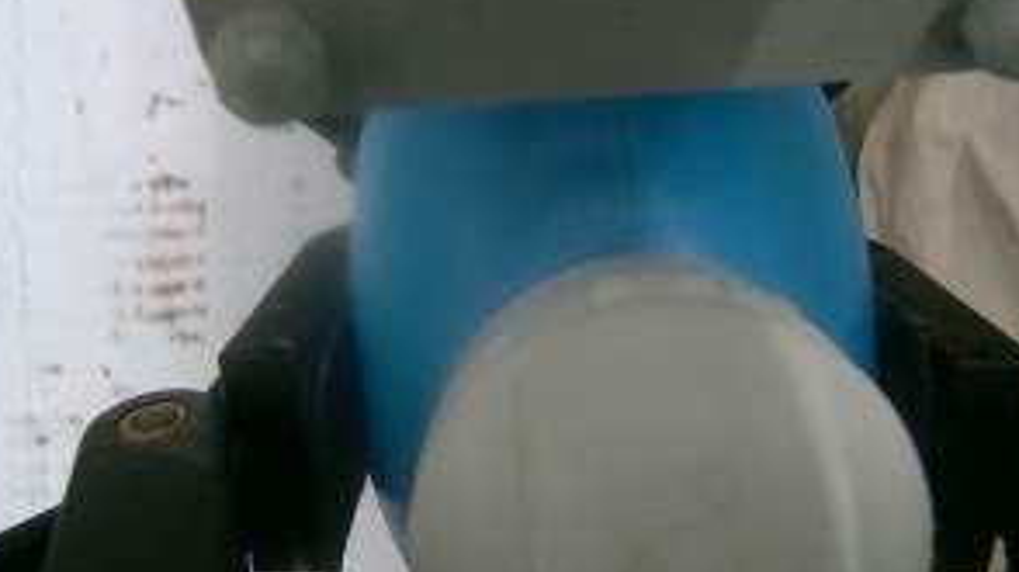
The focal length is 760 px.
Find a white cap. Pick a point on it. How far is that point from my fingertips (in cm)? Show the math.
Where the fingertips would meet: at (581, 275), depth ≈ 11.4 cm
White cap: at (670, 494), depth ≈ 5.5 cm
Ahead = object depth - fingertip depth = 5.5 - 11.4 = -5.9 cm
Right of the fingertips ≈ 0.2 cm
Down from the fingertips ≈ 1.2 cm
Total distance = √(ahead² + right² + down²) = √((-5.9)² + 0.2² + 1.2²) = 6.0 cm
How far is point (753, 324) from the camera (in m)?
0.061
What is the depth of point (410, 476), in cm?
8.0
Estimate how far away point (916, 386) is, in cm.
7.9
